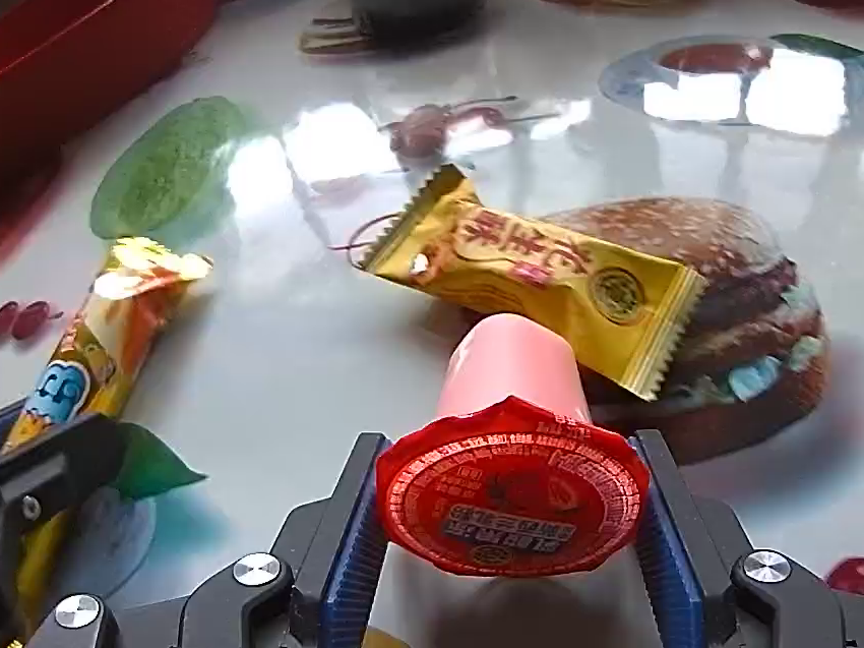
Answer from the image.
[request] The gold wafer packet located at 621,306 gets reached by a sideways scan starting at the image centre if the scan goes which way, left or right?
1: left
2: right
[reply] 2
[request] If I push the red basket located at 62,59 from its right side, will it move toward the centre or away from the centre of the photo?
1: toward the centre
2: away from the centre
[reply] 2
